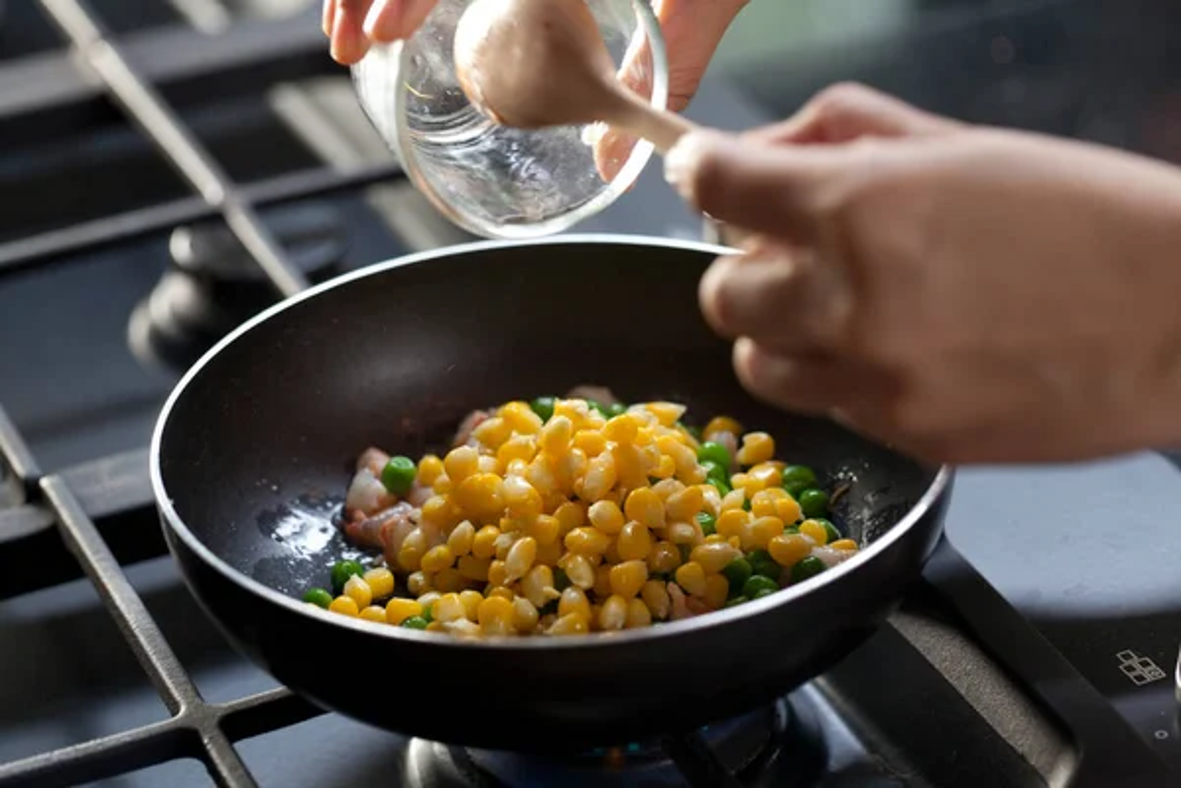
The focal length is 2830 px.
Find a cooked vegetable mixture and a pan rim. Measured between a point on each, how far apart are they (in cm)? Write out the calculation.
Cooked vegetable mixture: at (579, 523), depth ≈ 81.7 cm
Pan rim: at (493, 641), depth ≈ 70.7 cm
Gap across the image ≈ 3.2 cm
Depth gap = 81.7 - 70.7 = 11.0 cm
Total distance = √(gap across the image² + depth gap²) = √(3.2² + 11.0²) = 11.5 cm
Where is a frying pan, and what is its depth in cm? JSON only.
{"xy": [412, 402], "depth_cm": 92.0}
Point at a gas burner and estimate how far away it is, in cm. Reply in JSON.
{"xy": [225, 282], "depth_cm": 103.6}
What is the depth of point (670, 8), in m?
0.909
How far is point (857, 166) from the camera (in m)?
0.641
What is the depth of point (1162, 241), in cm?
64.2
